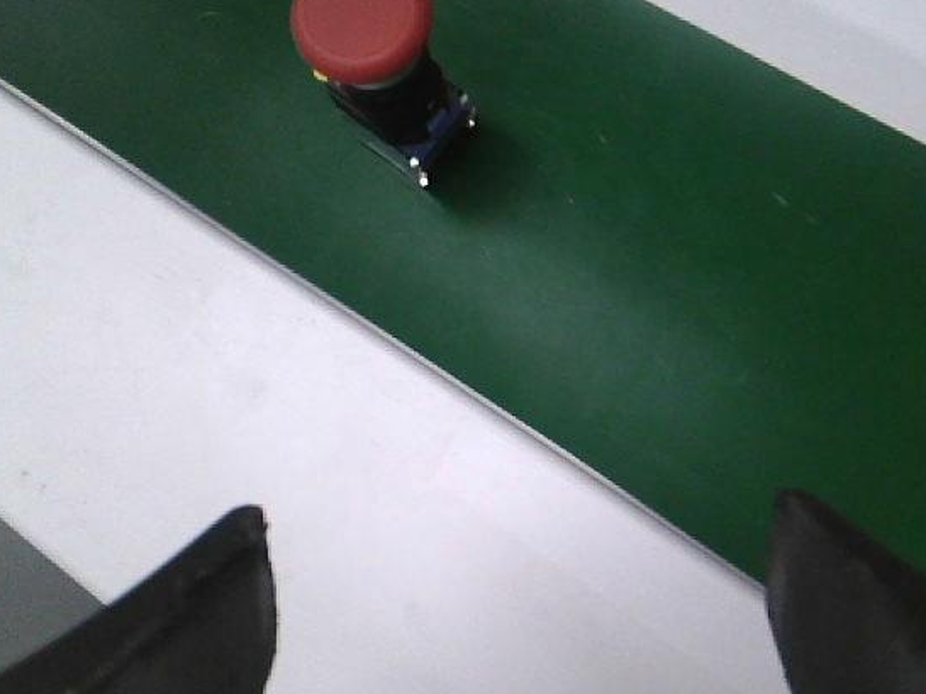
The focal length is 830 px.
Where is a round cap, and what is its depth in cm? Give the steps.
Pixel: (363, 5)
Endpoints: (292, 16), (431, 16)
Size in pixels = 431 - 292 = 139 px
Real size: about 3.6 cm
Depth = focal length * real size / size in pixels = 830 * 3.6 / 139 = 21.5 cm
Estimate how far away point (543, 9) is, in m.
0.302
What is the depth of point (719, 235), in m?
0.276
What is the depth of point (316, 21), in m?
0.217
